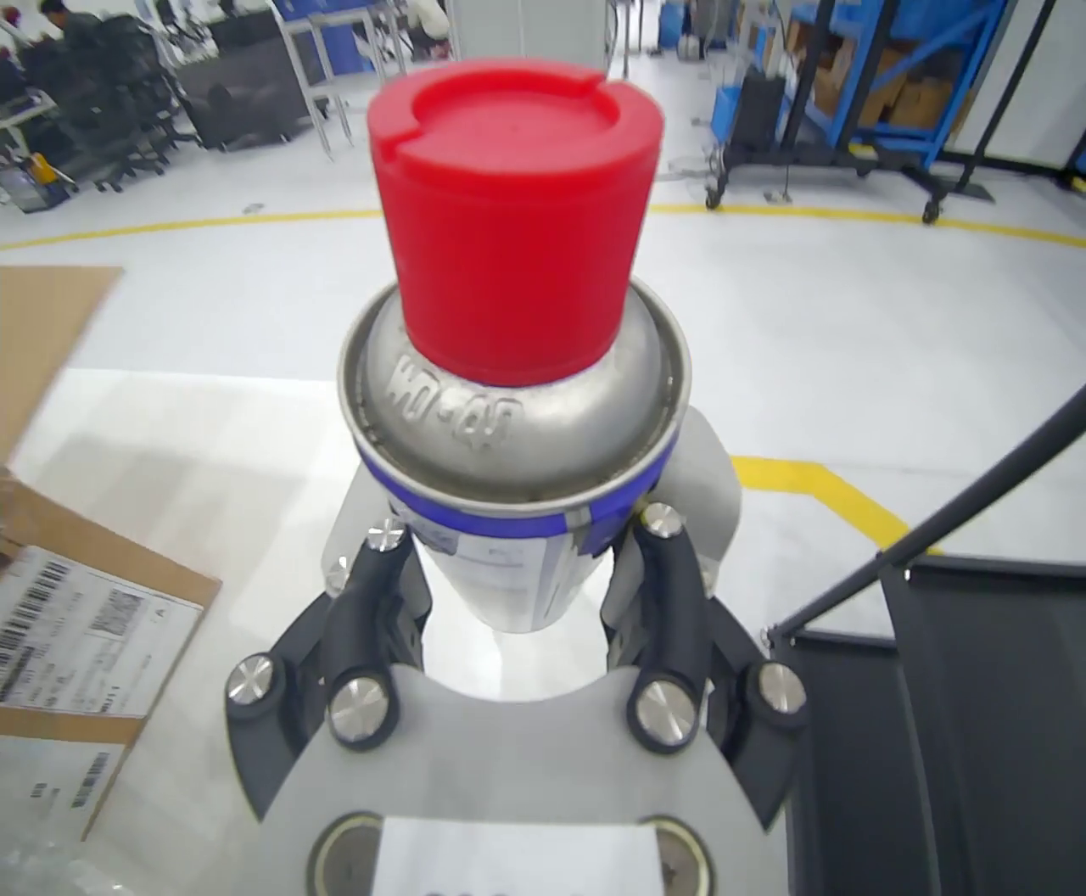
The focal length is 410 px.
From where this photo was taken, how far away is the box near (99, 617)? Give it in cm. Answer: about 20.4 centimeters
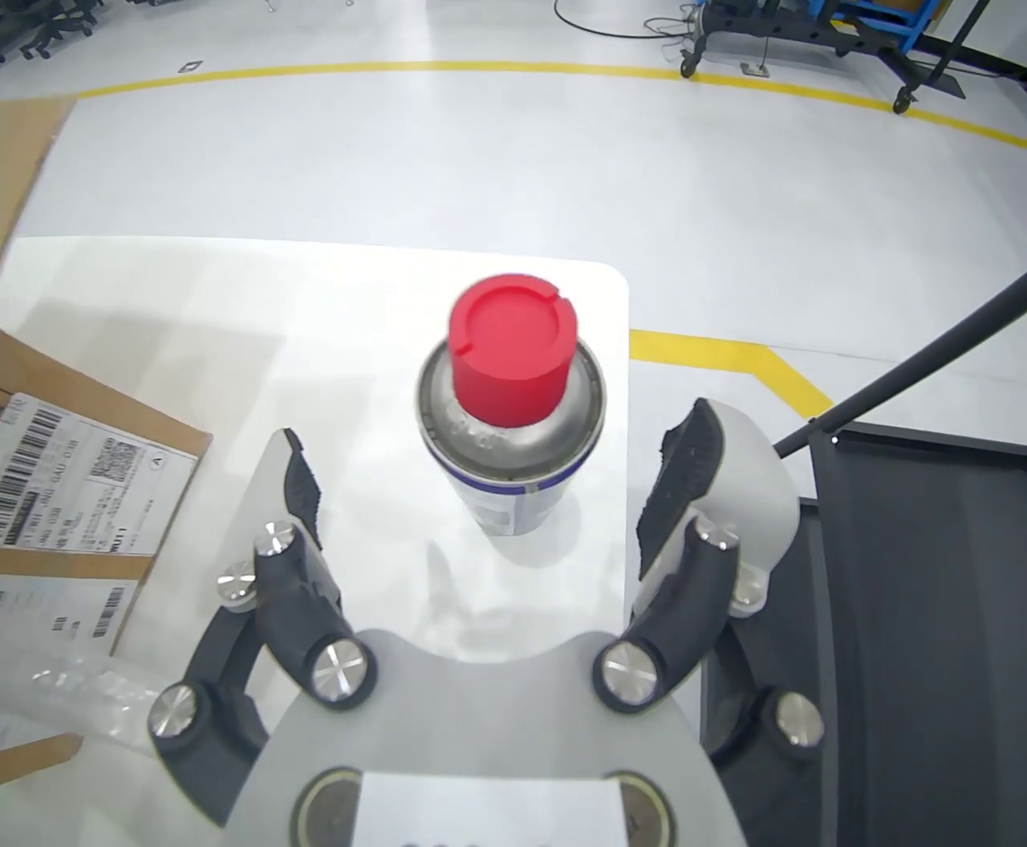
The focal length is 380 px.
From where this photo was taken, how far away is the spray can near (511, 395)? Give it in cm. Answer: about 10.0 centimeters
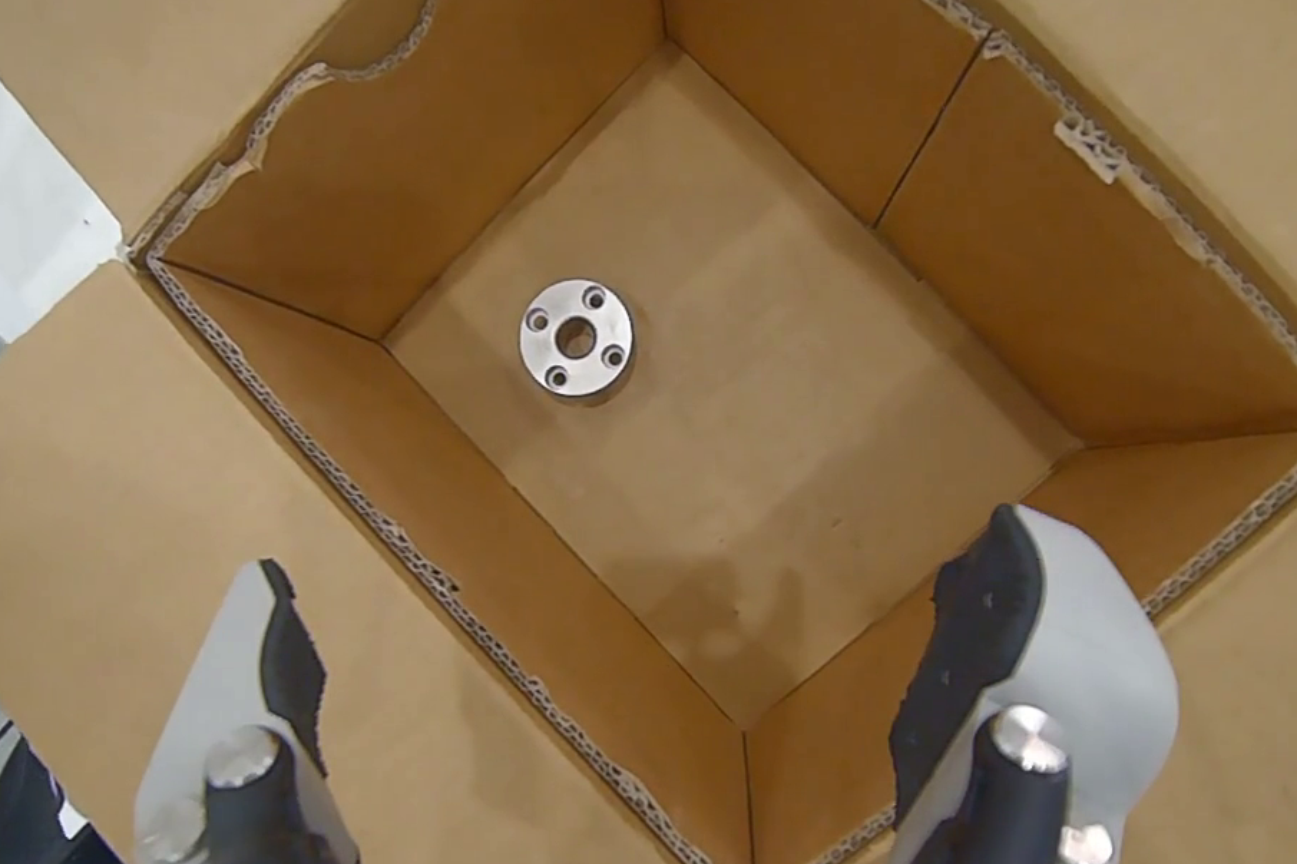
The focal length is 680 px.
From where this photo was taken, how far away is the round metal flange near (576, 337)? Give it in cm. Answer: about 34.4 centimeters
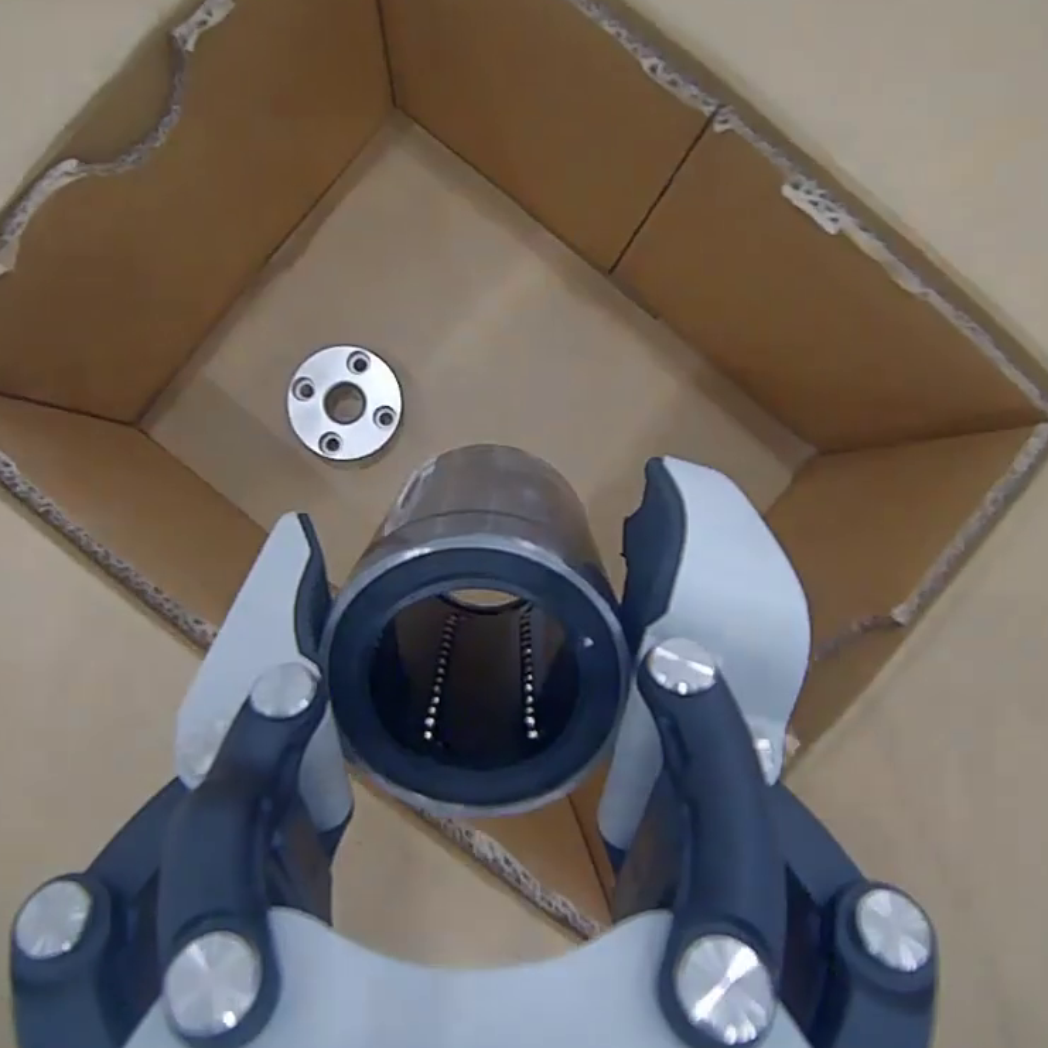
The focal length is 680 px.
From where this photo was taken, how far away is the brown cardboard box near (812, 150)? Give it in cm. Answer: about 19.8 centimeters
